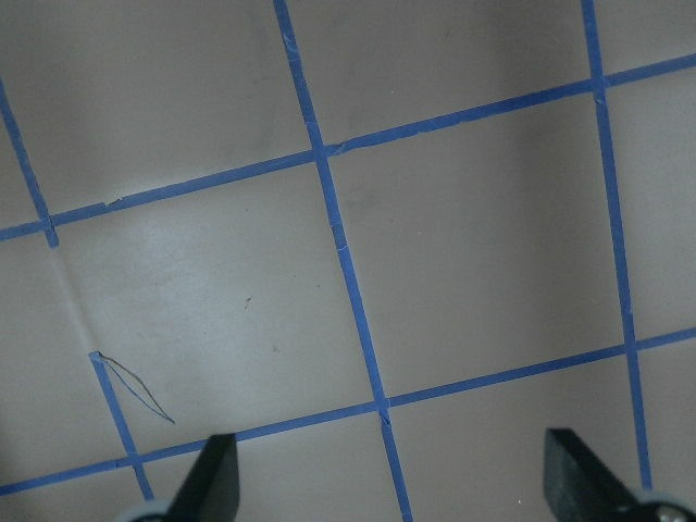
<question>Please tell me the depth of the spot at [175, 231] as seen from the camera. (Unit: centimeters) Number only.</question>
<answer>44.2</answer>
<question>Please tell me the depth of the spot at [477, 148] as seen from the camera. (Unit: centimeters) Number only.</question>
<answer>42.9</answer>
<question>Please tell me the depth of the spot at [169, 350] as seen from the camera. (Unit: centimeters) Number only.</question>
<answer>46.7</answer>
<question>Please tell me the depth of the spot at [281, 324] as seen from the camera. (Unit: centimeters) Number only.</question>
<answer>46.2</answer>
<question>Please tell me the depth of the spot at [568, 128] as seen from the camera. (Unit: centimeters) Number only.</question>
<answer>42.6</answer>
<question>Please tell me the depth of the spot at [355, 469] as seen from the camera. (Unit: centimeters) Number only.</question>
<answer>49.6</answer>
<question>Is the spot at [187, 278] less than 30 cm from the camera? Return a boolean.</question>
<answer>false</answer>
<question>Could you work out the distance between the spot at [281, 324] and the spot at [568, 128], in centimeters? Number only.</question>
<answer>30.1</answer>
